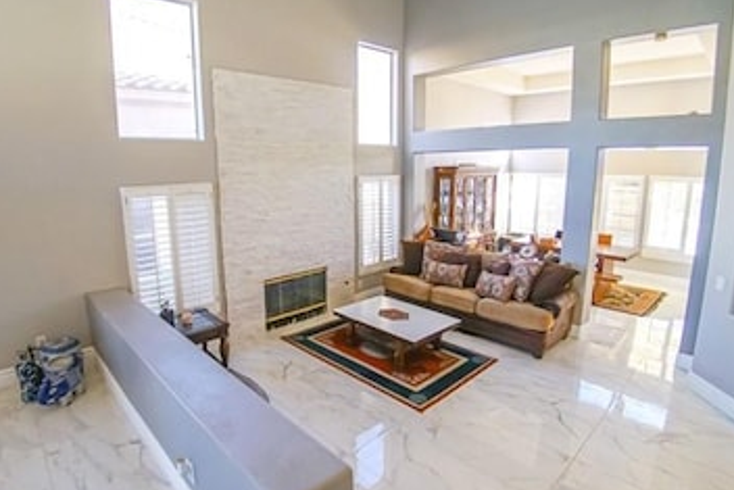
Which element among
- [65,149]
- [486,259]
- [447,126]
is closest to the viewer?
[65,149]

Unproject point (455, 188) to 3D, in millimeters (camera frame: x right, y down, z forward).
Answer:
(1466, -978, 7931)

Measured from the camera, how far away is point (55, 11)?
3.27m

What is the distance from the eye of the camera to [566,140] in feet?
16.4

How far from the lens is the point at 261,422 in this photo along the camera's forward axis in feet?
6.47

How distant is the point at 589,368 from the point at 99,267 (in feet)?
15.4

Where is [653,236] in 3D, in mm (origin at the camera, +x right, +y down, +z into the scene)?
(5093, -130, 8527)

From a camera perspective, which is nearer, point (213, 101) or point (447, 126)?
point (213, 101)

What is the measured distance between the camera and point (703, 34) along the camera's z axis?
191 inches

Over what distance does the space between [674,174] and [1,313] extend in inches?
388

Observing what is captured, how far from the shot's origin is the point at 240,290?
470cm

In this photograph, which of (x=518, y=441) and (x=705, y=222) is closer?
(x=518, y=441)

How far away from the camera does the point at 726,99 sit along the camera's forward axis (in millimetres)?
4011

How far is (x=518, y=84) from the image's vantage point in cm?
920

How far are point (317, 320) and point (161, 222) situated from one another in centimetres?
232

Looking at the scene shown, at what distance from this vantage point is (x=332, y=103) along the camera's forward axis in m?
5.37

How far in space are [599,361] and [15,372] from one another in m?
5.32

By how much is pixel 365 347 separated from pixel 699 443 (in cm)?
272

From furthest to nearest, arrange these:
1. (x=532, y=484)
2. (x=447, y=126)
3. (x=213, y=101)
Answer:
(x=447, y=126), (x=213, y=101), (x=532, y=484)

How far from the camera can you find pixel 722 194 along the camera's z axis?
381 centimetres

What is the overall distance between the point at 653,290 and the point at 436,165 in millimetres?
3886

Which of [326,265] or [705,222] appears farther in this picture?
[326,265]

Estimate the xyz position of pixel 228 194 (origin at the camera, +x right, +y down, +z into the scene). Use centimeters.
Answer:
(-151, -52, 447)
